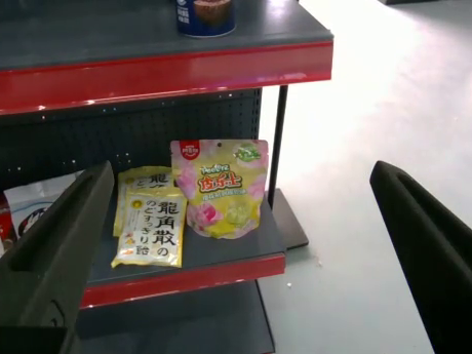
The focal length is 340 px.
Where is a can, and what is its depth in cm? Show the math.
Location: (219, 21)
Edge pixels: (178, 18), (234, 18)
Size in pixels = 234 - 178 = 56 px
Physical size: about 5.9 cm
Depth = focal length * physical size / size in pixels = 340 * 5.9 / 56 = 35.8 cm
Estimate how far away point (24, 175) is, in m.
0.773
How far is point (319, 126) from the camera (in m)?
1.765
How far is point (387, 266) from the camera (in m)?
1.208
